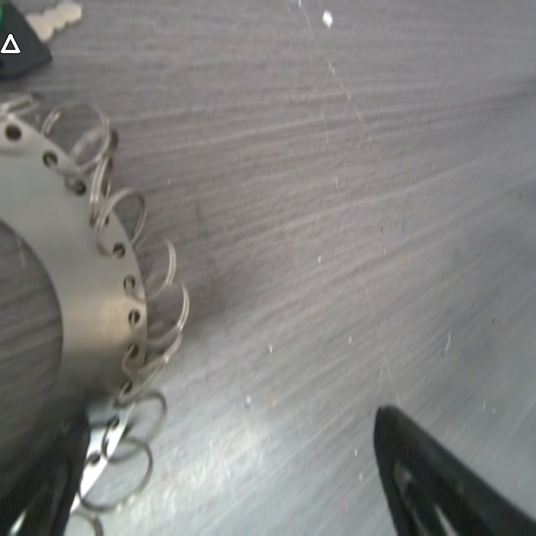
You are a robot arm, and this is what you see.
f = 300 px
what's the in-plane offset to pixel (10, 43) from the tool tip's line Left: 0.065 m; up: 0.100 m.
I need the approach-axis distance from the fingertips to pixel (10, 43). 0.049 m.
